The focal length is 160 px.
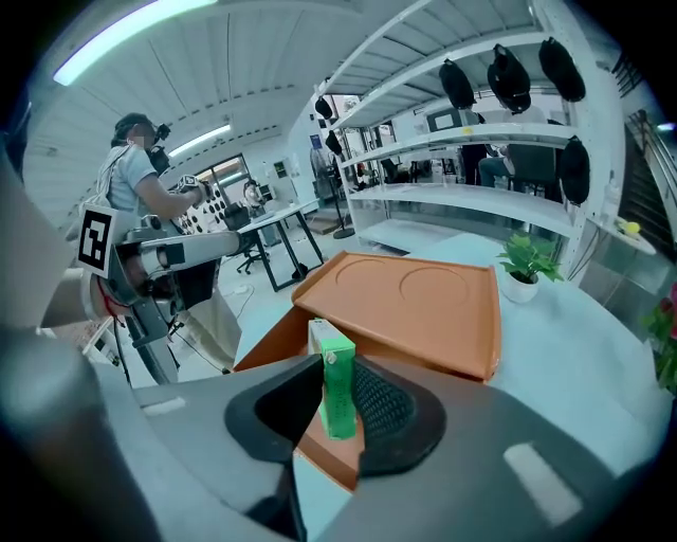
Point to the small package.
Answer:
(336, 360)

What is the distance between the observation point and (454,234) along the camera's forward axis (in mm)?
1336

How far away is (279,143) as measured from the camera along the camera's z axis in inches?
137.06

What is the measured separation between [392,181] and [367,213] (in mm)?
719

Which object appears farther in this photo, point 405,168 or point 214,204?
point 214,204

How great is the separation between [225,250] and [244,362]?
14.5 cm

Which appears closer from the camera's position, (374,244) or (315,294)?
(315,294)

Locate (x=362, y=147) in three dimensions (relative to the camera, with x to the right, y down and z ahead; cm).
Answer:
(89.9, -455.2, 480.0)

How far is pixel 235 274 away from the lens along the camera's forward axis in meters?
2.603

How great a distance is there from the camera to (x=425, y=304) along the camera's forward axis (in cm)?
16.1

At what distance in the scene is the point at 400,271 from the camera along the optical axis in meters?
0.217

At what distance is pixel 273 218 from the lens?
1137mm

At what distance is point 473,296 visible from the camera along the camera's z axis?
0.466ft

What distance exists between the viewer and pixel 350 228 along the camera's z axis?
2.748 meters

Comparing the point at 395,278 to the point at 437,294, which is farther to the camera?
the point at 395,278

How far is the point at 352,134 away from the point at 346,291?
6634 millimetres

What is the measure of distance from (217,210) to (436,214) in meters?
5.024

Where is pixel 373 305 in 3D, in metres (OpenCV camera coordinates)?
(0.043, 0.037, 0.184)
